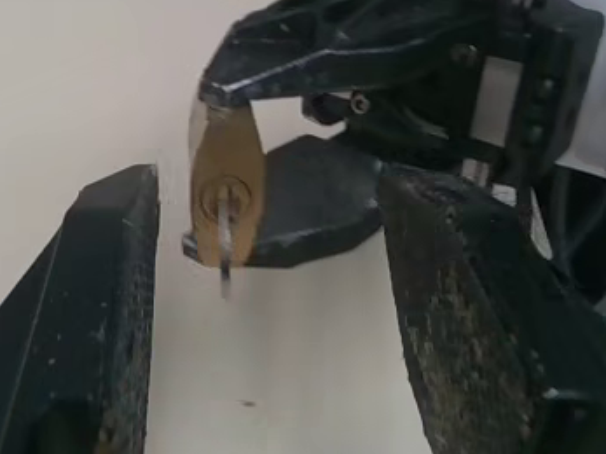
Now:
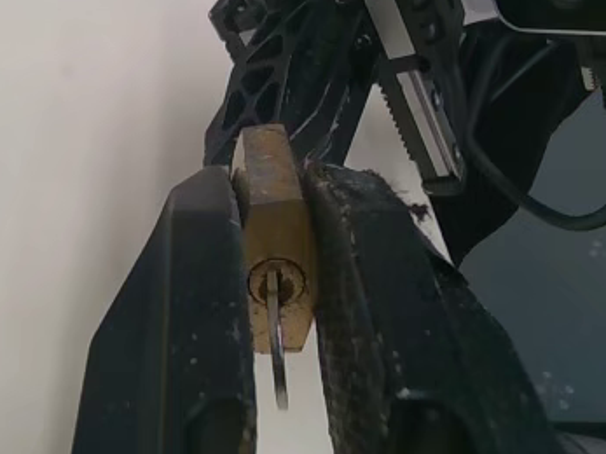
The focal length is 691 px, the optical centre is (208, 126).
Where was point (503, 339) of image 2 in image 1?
on the gripper
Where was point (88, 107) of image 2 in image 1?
hidden
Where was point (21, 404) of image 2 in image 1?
hidden
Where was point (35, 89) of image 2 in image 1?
[170, 116]
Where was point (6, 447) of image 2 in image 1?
out of view
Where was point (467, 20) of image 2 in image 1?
moved
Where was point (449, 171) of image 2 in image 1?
moved
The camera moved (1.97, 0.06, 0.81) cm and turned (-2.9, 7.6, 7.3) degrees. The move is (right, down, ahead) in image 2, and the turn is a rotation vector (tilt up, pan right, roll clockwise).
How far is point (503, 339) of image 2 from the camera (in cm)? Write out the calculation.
Same point in image 1: it moves with the camera, so can't triangulate
Estimated depth ≈ 6.7 cm
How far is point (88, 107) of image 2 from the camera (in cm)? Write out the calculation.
Same point in image 1: hidden, so can't triangulate
Estimated depth ≈ 36.6 cm
